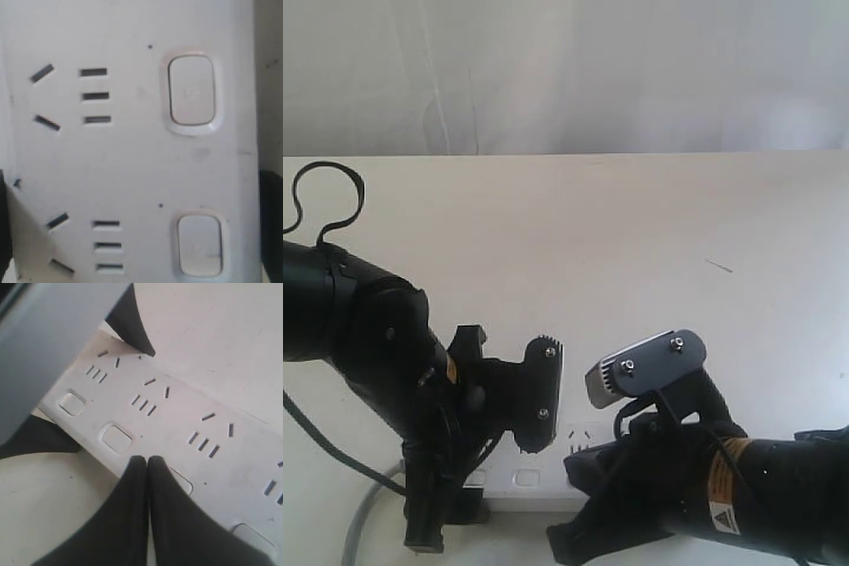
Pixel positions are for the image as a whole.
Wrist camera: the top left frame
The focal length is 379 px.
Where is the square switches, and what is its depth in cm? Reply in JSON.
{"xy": [192, 90], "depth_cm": 8.6}
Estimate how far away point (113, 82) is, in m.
0.089
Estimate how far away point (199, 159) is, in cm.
8.8
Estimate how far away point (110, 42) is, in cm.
8.7
